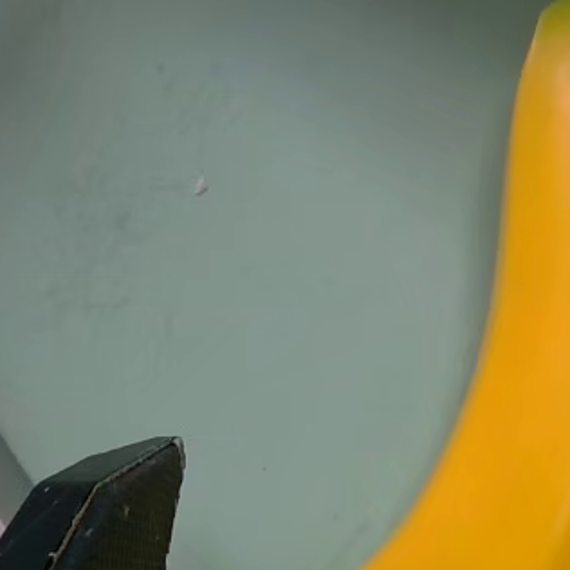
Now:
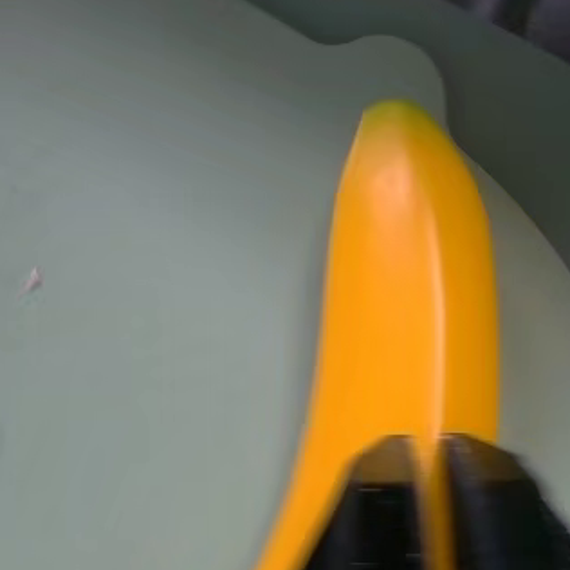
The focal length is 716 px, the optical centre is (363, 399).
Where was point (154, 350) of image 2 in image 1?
[304, 244]
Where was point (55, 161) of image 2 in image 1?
[225, 77]
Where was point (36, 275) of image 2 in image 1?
[207, 178]
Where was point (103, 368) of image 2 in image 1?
[260, 260]
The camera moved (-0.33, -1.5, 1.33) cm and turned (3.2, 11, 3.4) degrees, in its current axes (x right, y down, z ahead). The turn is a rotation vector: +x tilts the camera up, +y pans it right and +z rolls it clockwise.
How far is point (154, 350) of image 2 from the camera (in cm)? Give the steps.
Same point in image 1: (304, 244)
Lens distortion: small
With the camera's turn undone = (304, 244) rotated by (-3.2, -11, -3.4) degrees = (155, 289)
Parallax in y = 289 - 350 = -61 px
Pixels from centre = 289 - 399 = -110 px
Depth = (focal length * move down - pixels from centre * move ahead) / parallax = (716 * (-1.5) - (-110) * 1.33) / (-61) = (-1074 - (-146.3)) / (-61) = -927.7 / (-61) = 15.2 cm
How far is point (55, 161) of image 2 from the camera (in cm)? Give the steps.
Same point in image 1: (225, 77)
Lens distortion: small
With the camera's turn undone = (225, 77) rotated by (-3.2, -11, -3.4) degrees = (61, 120)
Parallax in y = 120 - 161 = -41 px
Pixels from centre = 120 - 399 = -279 px
Depth = (focal length * move down - pixels from centre * move ahead) / parallax = (716 * (-1.5) - (-279) * 1.33) / (-41) = (-1074 - (-371.07)) / (-41) = -702.93 / (-41) = 17.1 cm
